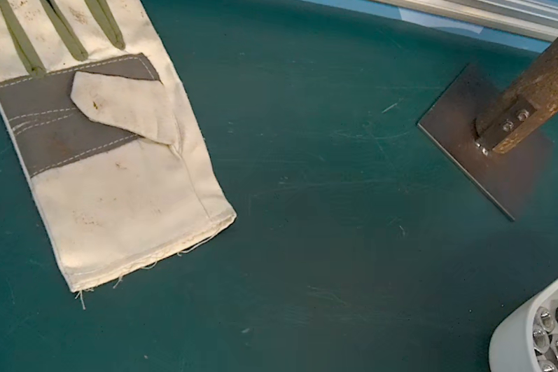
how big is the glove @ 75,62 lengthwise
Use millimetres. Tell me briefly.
About 222 millimetres, I think.
